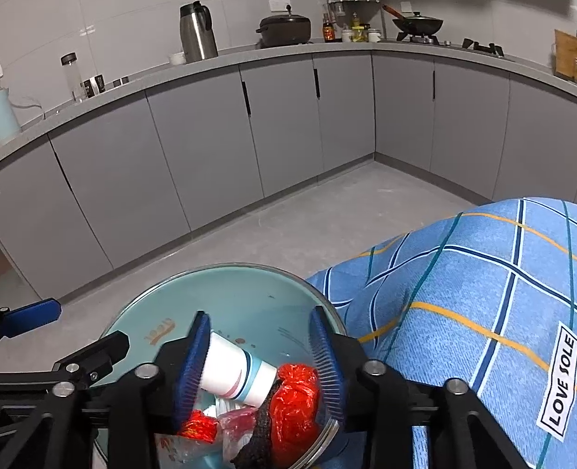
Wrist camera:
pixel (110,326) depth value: 22.0 centimetres.
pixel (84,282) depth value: 101.6 centimetres.
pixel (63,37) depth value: 83.6 centimetres.
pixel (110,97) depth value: 77.0 centimetres.
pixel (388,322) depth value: 24.7 centimetres.
